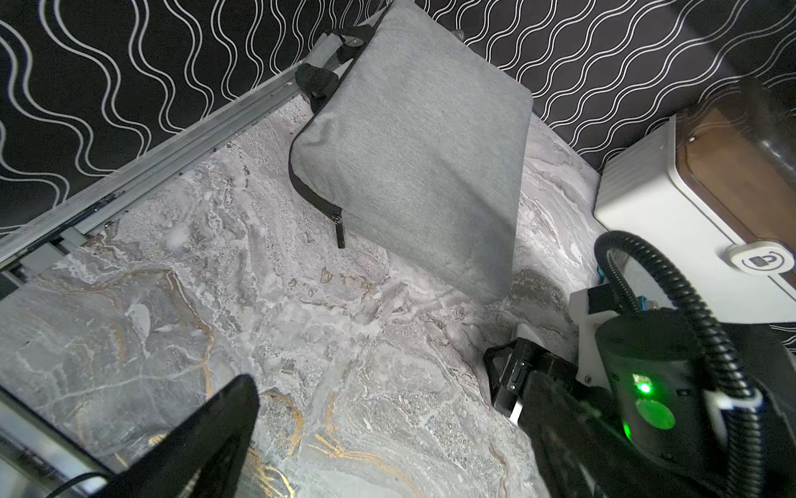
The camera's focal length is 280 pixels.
Query: Along the gripper's own up/down axis, how far is the grey bag at (x=407, y=152) from the gripper's pointing line?
Result: up: 2.2 cm
Query: teleop check: sideways distance from claw to the grey bag at (x=407, y=152)?
Result: right: 1.8 cm
Query: how far is the grey bag at (x=407, y=152) in front of gripper along the direction its pointing
Result: 29.7 cm
